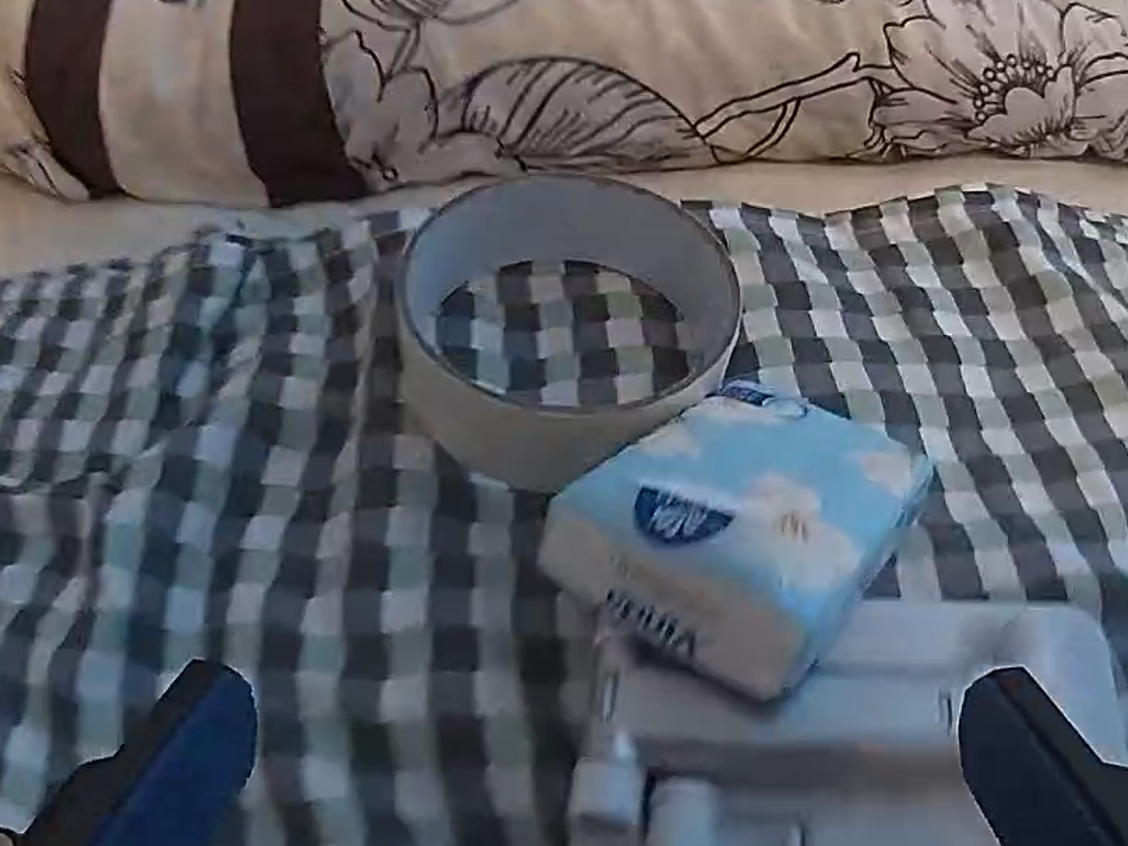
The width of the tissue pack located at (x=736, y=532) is 0.05 m.
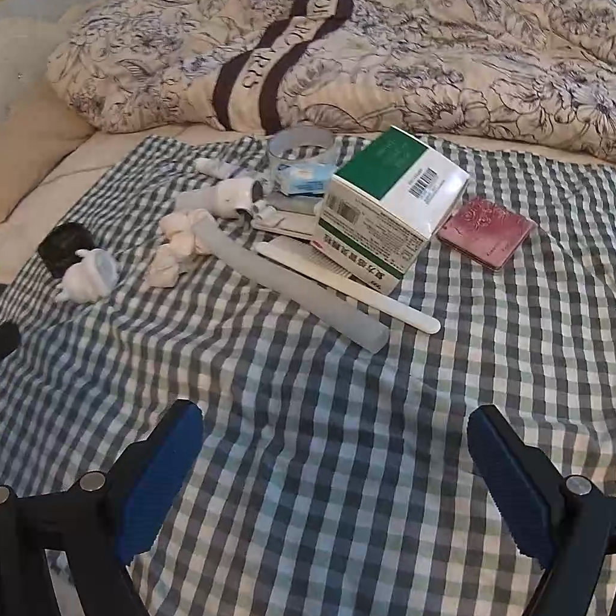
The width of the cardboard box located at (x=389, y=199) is 0.07 m.
